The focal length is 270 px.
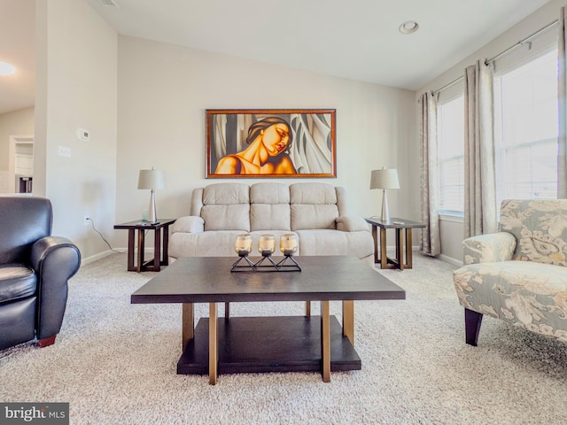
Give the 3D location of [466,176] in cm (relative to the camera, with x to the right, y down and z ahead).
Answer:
(197, -39, 292)

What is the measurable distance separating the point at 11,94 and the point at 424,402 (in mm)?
6245

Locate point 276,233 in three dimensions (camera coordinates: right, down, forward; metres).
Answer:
(-0.08, 0.24, 3.08)

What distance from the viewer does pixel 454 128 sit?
3.38 meters

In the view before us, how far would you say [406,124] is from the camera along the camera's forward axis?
3996 mm

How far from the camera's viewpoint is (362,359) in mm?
1372

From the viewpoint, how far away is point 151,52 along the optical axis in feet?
12.6

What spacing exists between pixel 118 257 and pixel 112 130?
5.76ft

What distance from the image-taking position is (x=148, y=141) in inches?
153

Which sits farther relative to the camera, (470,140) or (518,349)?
(470,140)

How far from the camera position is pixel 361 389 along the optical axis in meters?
1.16

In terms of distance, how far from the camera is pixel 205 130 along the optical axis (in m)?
3.87

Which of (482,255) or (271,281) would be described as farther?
(482,255)

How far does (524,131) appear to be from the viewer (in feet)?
8.20

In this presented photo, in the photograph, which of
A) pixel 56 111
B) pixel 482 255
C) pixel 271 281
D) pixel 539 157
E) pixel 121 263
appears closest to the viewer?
pixel 271 281

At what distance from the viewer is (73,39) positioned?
9.92ft

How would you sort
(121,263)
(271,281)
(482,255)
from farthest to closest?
(121,263) > (482,255) > (271,281)

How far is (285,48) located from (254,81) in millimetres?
663

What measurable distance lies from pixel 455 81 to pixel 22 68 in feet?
18.4

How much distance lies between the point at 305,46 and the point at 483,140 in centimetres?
227

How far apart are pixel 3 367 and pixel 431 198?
13.3 ft

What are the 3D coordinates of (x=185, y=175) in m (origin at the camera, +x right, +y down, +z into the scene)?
(-1.41, -0.53, 3.89)

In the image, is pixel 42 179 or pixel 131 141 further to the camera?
pixel 131 141
